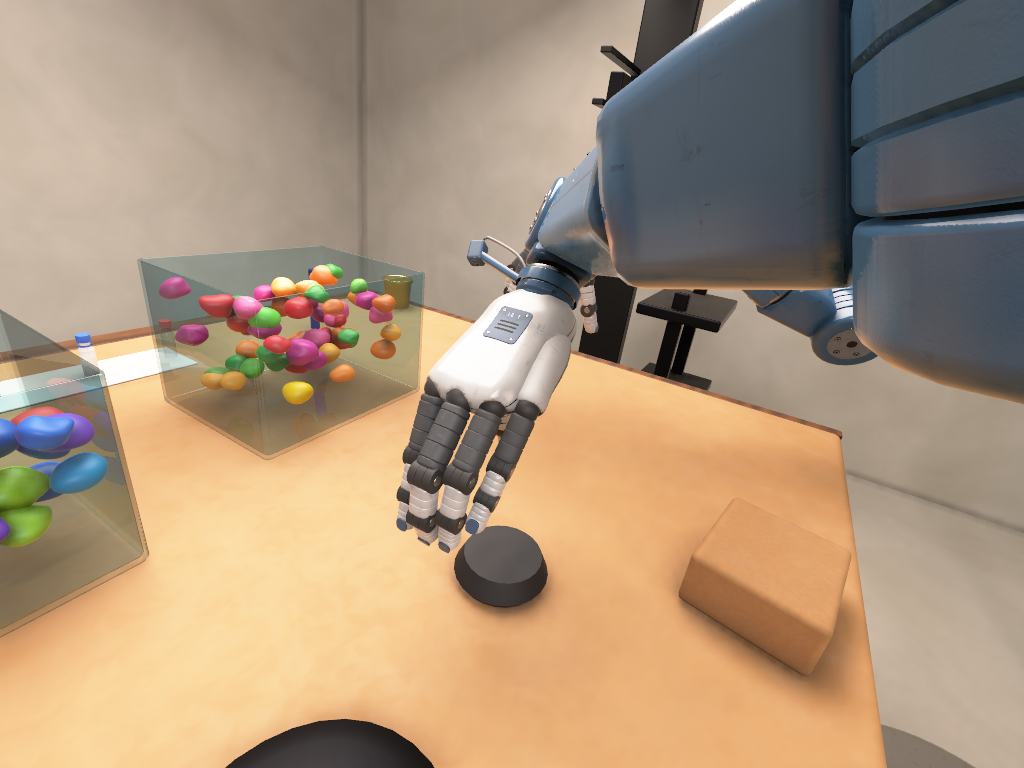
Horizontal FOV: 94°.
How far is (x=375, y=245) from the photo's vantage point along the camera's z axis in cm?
345.6

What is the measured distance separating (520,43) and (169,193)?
1959mm

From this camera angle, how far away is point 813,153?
0.107 meters

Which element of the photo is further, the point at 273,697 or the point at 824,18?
the point at 273,697

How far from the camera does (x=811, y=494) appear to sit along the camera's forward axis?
79.0 cm

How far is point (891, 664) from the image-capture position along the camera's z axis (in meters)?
1.358

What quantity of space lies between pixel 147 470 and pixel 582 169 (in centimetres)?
68.6

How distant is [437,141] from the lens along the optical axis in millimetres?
2942

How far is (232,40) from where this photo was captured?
7.867 ft

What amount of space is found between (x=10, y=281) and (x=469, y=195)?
2195 millimetres

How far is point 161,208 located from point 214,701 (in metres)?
2.719

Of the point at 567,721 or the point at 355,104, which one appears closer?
the point at 567,721

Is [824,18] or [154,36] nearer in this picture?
[824,18]

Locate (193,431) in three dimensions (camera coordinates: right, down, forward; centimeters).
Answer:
(-49.6, 7.4, 73.8)

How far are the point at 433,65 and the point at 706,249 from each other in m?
3.277

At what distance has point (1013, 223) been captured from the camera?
65 mm

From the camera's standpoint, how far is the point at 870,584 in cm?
164.5

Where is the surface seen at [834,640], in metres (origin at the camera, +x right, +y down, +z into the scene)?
(0.357, 0.284, 0.525)

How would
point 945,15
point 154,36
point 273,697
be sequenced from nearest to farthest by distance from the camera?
1. point 945,15
2. point 273,697
3. point 154,36

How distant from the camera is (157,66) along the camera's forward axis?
2173 mm

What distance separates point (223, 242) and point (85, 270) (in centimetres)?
65.2

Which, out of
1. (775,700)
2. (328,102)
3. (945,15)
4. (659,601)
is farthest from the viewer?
(328,102)

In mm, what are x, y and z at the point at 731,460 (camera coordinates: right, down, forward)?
(399, 139, 861)
